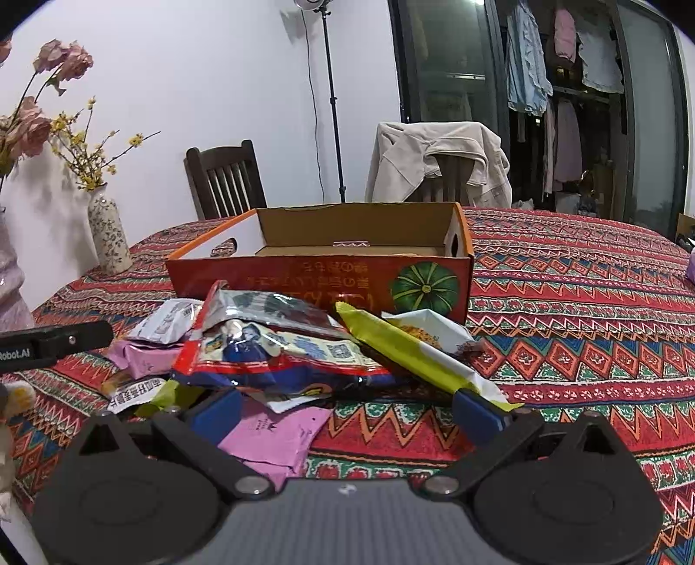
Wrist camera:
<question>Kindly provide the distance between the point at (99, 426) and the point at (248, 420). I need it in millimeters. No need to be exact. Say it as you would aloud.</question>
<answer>One hundred twenty-four millimetres.</answer>
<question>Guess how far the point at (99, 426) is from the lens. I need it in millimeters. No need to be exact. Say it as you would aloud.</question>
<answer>Sixty-seven millimetres.</answer>
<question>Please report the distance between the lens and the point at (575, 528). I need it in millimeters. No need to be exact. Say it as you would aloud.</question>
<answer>Thirty-five millimetres.</answer>
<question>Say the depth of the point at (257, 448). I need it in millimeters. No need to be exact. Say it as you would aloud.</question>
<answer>One hundred sixty-six millimetres.</answer>
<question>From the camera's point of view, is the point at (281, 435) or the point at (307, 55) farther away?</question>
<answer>The point at (307, 55).</answer>
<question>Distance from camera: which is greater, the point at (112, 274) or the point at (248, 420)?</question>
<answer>The point at (112, 274).</answer>
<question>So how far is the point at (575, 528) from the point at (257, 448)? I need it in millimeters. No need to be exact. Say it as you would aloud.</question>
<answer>One hundred sixty-three millimetres.</answer>
